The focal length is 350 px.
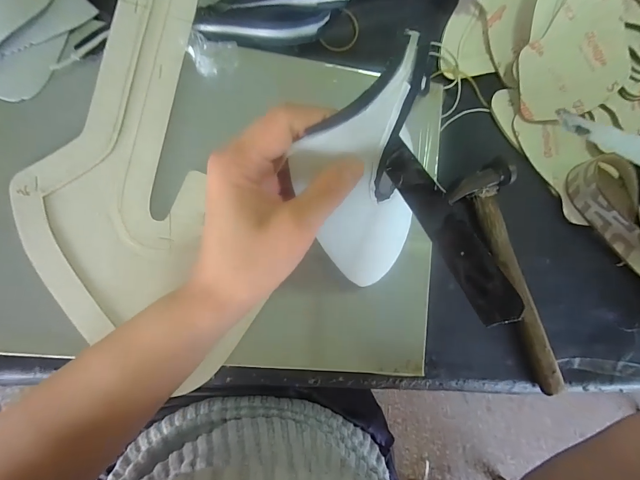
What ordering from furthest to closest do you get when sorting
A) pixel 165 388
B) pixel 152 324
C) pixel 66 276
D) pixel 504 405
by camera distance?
pixel 504 405 → pixel 66 276 → pixel 165 388 → pixel 152 324

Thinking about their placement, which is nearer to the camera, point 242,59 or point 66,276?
point 66,276

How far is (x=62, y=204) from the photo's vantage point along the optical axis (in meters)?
0.288

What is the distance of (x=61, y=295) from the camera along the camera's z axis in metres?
0.280

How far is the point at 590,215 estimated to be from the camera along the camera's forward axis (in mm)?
372

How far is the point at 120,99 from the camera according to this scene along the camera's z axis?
29.8 centimetres

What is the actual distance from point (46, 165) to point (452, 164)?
1.264ft

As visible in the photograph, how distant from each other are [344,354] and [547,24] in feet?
1.271

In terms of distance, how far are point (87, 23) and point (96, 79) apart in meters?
0.052

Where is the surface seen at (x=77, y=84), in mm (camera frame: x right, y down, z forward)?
(-206, -132, 296)

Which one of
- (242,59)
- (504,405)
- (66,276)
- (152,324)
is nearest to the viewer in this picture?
(152,324)

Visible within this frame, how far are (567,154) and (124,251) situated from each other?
0.447 meters

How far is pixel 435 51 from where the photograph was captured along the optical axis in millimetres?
369

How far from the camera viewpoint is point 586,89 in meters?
0.365

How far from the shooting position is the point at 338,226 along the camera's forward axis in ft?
0.754

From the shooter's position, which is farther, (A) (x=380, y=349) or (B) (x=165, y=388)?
(A) (x=380, y=349)

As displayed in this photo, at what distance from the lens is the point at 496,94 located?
1.248 ft

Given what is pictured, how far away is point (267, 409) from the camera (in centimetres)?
36.5

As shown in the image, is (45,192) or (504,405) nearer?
(45,192)

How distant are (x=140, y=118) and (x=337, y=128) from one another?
20.8cm

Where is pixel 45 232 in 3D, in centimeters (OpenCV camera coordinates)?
(-22.3, -0.6, 28.3)

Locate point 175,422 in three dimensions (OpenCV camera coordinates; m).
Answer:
(-0.154, 0.194, 0.369)

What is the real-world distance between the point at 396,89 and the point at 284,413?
1.081 ft
